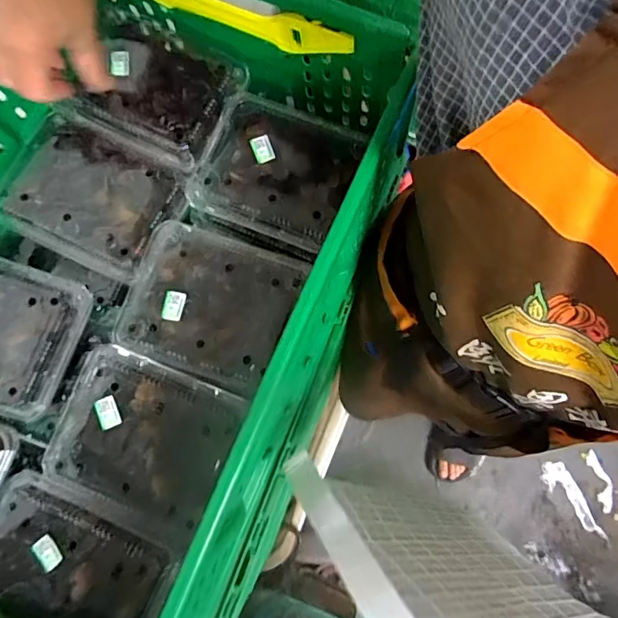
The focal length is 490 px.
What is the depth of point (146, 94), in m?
0.493
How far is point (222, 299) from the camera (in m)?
0.448
